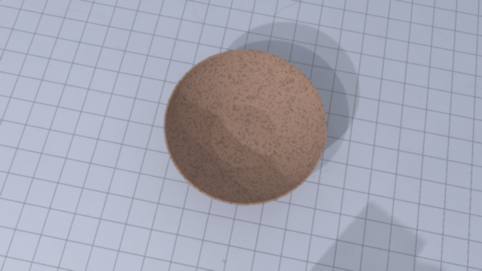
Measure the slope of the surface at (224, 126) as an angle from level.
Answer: 0 degrees.
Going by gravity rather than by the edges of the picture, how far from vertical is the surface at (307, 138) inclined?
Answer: 42 degrees.
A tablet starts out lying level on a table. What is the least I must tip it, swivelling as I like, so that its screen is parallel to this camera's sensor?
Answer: 16 degrees.
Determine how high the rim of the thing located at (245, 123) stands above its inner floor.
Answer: 3 cm.
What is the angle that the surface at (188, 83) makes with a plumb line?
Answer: 30 degrees.
